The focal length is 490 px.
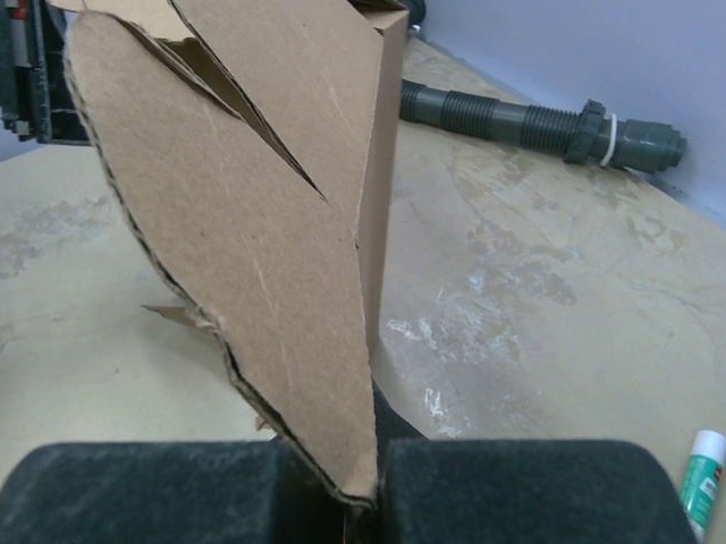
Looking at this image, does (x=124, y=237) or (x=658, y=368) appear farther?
(x=124, y=237)

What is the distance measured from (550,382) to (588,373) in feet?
0.10

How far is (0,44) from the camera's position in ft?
1.03

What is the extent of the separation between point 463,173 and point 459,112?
0.265 ft

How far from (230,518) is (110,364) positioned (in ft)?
1.56

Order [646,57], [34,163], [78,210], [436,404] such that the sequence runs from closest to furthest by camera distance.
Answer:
[436,404], [646,57], [78,210], [34,163]

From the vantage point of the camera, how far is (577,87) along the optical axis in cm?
61.2

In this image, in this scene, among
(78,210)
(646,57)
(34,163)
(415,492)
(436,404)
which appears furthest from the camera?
(34,163)

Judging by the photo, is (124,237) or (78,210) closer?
(124,237)

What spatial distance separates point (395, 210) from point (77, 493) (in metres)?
0.52

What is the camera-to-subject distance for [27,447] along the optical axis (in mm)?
397

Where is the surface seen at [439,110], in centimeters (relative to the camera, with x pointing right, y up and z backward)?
(9.3, 19.7, -60.5)

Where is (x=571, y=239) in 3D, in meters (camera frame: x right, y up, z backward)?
(0.208, 0.032, -0.494)

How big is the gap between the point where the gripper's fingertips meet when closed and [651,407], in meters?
0.33

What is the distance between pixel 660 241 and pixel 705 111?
141mm

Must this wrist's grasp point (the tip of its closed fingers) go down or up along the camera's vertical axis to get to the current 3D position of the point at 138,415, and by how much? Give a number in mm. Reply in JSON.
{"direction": "down", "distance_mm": 92}

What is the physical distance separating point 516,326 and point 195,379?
0.934 ft

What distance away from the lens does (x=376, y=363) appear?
1.387 feet

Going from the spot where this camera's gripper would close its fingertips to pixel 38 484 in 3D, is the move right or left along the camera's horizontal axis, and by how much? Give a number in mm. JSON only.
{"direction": "left", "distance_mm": 18}

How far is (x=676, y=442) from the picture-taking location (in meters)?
0.36

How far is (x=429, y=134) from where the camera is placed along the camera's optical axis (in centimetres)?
62.7

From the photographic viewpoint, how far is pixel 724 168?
0.50 metres

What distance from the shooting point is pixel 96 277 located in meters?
0.52

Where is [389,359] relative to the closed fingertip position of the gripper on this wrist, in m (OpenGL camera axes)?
(0.026, -0.047, -0.275)

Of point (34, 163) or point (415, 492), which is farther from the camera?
point (34, 163)

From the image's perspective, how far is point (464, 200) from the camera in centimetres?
54.4

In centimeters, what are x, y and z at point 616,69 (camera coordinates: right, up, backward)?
(28.6, 22.9, -55.8)
